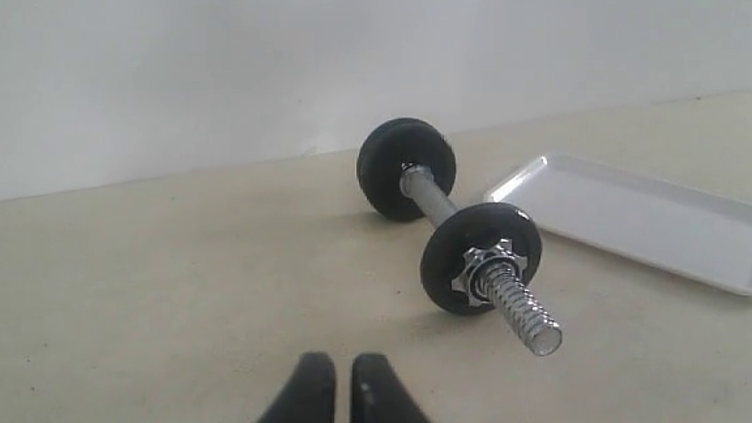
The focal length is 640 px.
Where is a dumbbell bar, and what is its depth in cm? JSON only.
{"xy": [479, 263], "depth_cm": 38.7}
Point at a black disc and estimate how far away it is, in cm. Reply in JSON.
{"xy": [398, 142], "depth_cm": 50.1}
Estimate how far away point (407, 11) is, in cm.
63.6
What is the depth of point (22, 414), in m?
0.343
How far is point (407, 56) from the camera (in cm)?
66.1
